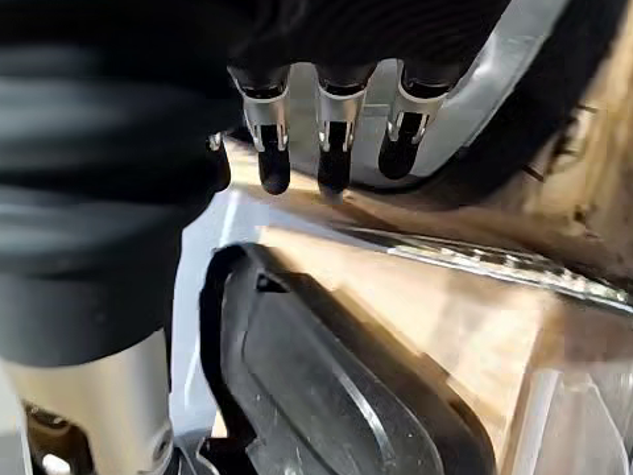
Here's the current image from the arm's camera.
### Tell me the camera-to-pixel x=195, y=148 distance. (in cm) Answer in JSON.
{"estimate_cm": 6.2}

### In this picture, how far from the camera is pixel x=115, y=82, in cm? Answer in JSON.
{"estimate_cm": 5.1}

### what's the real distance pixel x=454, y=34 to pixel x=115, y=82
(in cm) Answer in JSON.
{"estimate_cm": 6.1}

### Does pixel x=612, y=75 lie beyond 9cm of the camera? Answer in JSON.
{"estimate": true}

